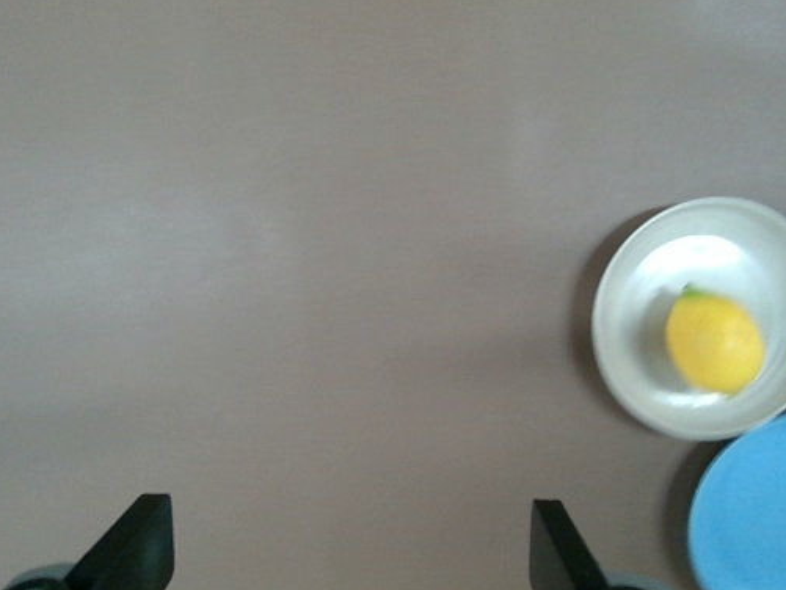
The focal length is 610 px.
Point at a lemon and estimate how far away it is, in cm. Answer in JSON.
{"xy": [714, 342], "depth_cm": 45.9}
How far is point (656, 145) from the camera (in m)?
0.51
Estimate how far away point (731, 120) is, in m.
0.51
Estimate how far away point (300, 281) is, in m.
0.51
